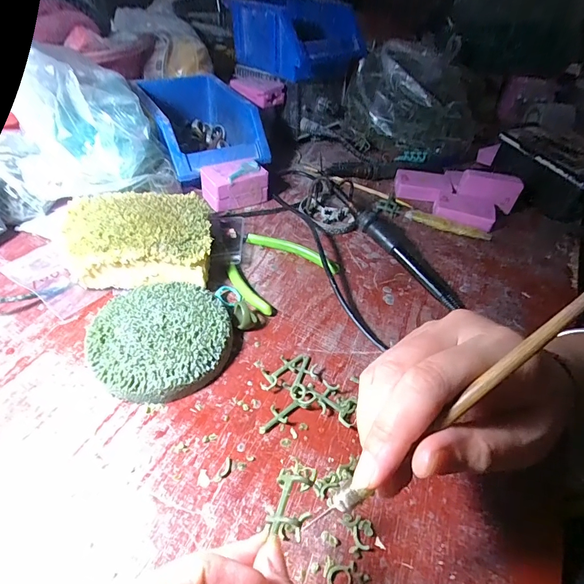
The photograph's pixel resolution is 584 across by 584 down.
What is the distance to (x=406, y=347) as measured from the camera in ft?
0.561

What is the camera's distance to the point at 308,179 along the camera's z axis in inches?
19.88

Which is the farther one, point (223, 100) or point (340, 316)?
point (223, 100)

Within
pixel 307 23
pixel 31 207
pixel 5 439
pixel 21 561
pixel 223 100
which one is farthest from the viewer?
pixel 307 23

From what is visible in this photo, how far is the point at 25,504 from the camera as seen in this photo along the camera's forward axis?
0.213m

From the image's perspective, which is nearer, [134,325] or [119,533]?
[119,533]

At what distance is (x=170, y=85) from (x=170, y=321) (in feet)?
1.401

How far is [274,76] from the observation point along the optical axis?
526 mm

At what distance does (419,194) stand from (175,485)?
1.400 feet

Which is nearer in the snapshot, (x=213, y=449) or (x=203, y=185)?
(x=213, y=449)

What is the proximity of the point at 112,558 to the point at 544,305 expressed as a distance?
1.317ft

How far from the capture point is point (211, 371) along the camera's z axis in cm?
27.2

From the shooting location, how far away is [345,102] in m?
0.558

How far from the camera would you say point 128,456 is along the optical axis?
235 millimetres

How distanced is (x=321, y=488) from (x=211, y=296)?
0.165 meters

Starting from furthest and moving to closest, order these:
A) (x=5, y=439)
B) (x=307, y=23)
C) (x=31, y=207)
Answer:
1. (x=307, y=23)
2. (x=31, y=207)
3. (x=5, y=439)

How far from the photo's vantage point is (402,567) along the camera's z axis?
0.669 feet

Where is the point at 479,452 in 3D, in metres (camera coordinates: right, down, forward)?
(0.073, 0.063, 0.145)

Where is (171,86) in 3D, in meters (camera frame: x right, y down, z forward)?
(-0.177, -0.302, 0.547)

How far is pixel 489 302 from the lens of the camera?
1.190ft

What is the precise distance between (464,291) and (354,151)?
0.286 metres

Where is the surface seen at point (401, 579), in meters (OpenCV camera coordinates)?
(0.060, 0.157, 0.200)

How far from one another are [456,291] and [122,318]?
0.306 m
